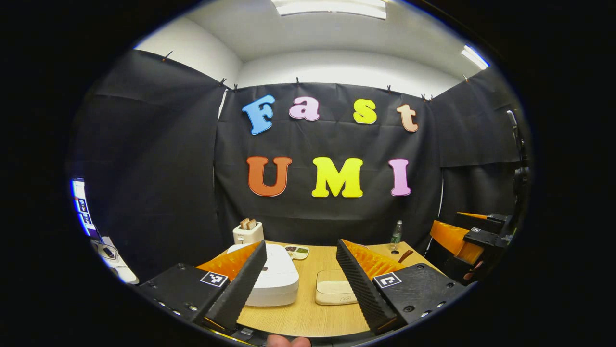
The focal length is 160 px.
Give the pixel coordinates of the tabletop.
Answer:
(308,318)

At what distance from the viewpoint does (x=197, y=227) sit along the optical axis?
779mm

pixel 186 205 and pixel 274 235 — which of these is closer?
pixel 186 205

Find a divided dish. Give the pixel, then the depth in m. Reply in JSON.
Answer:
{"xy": [298, 251], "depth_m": 0.781}

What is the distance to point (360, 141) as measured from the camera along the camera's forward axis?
3.200 feet

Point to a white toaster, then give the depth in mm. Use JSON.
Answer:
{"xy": [248, 232], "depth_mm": 707}

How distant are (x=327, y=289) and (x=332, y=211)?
1.989 ft

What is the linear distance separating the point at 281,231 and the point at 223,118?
1.055 metres

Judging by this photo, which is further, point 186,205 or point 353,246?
point 186,205

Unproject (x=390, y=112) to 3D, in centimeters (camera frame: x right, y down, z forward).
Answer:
(62.4, -54.1, 93.1)

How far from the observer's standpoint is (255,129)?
1.025 m

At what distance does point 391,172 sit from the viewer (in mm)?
920

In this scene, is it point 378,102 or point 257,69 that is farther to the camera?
point 257,69

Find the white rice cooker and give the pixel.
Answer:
(274, 277)

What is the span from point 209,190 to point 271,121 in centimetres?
71.1

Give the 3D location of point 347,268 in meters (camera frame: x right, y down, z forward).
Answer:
(0.034, 0.086, 0.102)

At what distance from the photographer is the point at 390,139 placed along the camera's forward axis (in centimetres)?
92.5

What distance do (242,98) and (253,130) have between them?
36.8cm

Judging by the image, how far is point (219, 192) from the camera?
99.2 centimetres

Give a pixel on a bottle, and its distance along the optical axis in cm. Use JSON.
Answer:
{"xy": [396, 235], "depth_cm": 70.7}

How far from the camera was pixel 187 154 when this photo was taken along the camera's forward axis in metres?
0.742

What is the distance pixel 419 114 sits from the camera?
850mm
